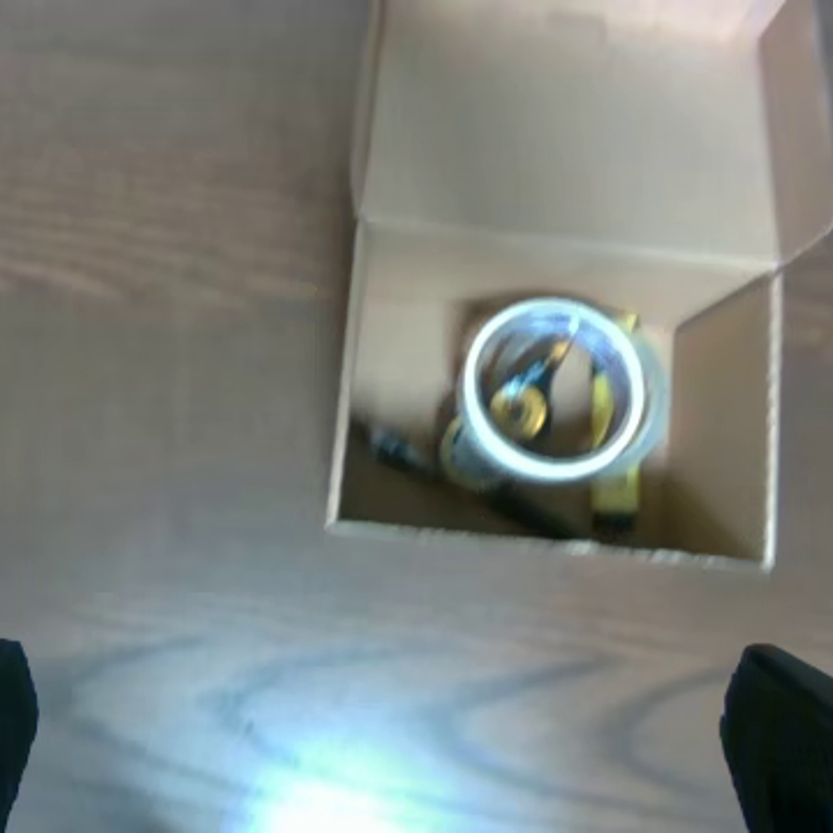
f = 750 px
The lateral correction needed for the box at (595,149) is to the right.
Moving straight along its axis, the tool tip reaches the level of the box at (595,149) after 11.4 inches.
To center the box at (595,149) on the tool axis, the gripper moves 4.0 inches right and 1.2 inches up.
